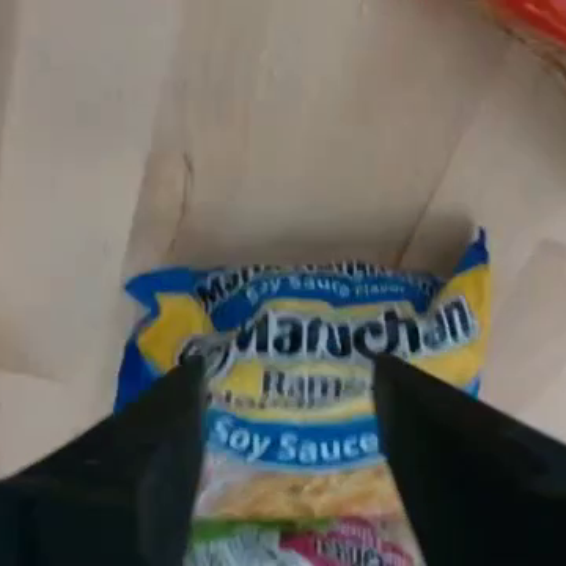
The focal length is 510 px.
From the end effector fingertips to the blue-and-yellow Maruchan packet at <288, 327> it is 1.1 inches.
